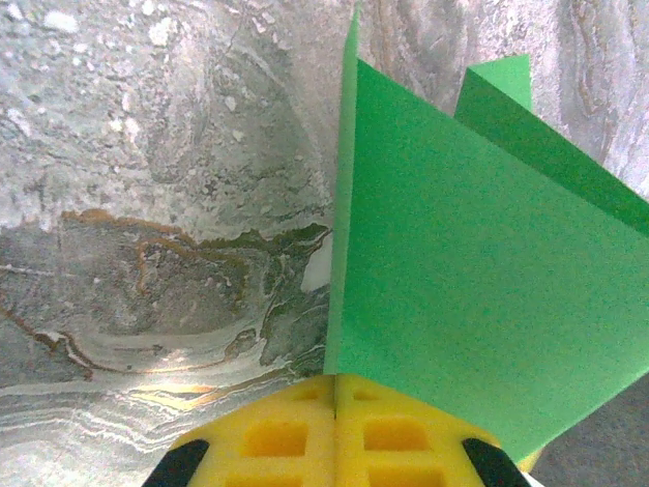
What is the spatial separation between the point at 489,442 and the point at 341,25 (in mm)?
93

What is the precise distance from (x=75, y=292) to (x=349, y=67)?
78mm

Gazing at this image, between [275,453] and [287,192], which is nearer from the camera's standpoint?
[275,453]

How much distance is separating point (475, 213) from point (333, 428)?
0.159 ft

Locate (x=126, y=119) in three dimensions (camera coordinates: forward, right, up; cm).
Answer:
(7.6, -3.7, 2.3)

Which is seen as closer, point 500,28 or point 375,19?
point 375,19

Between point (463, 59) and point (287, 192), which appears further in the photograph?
point (463, 59)

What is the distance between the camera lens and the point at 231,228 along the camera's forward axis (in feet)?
0.315

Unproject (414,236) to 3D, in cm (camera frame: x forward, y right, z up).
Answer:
(9.0, 2.0, 0.1)

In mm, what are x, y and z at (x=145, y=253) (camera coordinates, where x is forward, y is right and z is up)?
(85, -38, -2)

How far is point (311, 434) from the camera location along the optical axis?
2.55 inches

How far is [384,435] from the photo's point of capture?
7.1cm

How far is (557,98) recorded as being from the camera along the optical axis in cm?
17.6

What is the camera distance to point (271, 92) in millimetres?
92

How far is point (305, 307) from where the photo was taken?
119 mm

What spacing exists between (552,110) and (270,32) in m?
0.143

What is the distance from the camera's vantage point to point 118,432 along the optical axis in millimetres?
93

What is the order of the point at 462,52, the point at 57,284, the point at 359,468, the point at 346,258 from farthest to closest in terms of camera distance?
the point at 462,52 → the point at 346,258 → the point at 57,284 → the point at 359,468

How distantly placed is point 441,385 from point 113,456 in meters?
0.079

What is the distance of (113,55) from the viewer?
2.81 inches

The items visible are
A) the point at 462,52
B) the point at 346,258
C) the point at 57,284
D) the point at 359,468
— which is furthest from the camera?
the point at 462,52

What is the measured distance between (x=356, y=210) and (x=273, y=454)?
55 mm

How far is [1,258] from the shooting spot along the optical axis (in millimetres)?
70
